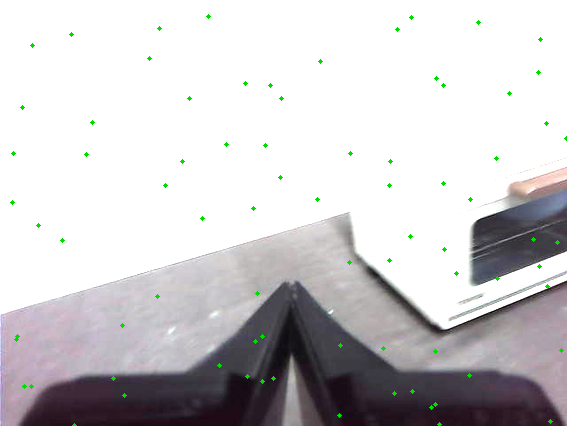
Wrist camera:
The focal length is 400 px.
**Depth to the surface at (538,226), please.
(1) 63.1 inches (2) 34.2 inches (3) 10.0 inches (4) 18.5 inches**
4

